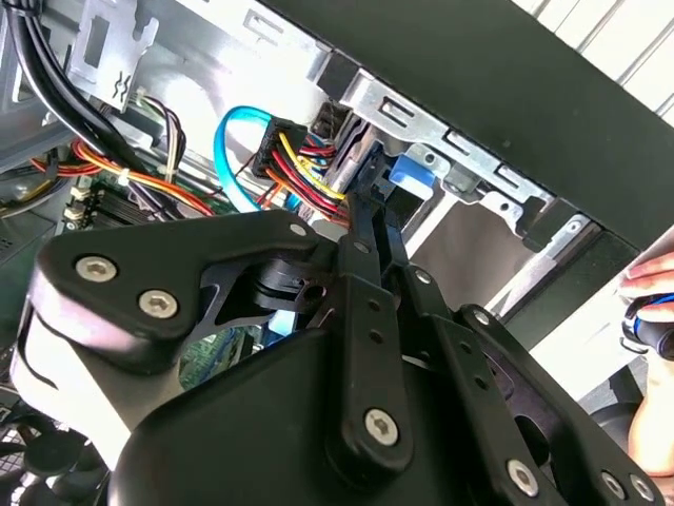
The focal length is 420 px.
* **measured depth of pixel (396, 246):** 6 in.
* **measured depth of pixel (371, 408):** 3 in.
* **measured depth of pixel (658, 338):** 13 in.
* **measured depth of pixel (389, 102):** 5 in.
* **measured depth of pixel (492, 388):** 3 in.
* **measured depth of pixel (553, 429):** 4 in.
